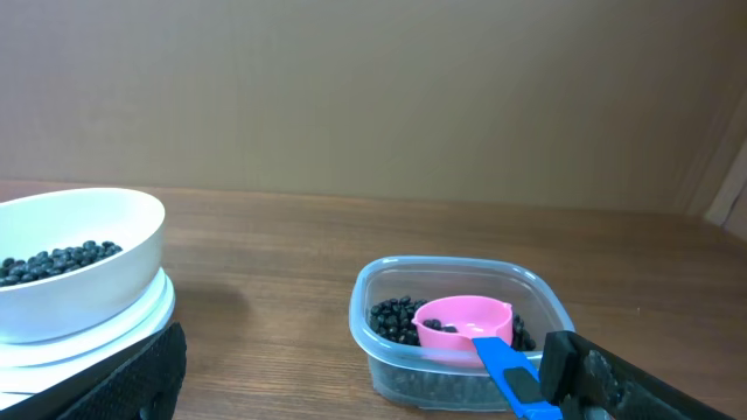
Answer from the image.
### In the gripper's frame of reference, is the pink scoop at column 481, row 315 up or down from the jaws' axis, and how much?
down 143 mm

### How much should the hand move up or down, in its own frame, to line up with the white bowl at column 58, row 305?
down 95 mm

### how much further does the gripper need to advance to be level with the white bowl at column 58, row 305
133 mm

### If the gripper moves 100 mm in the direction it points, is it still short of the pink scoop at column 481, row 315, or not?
yep

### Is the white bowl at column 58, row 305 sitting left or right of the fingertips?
left

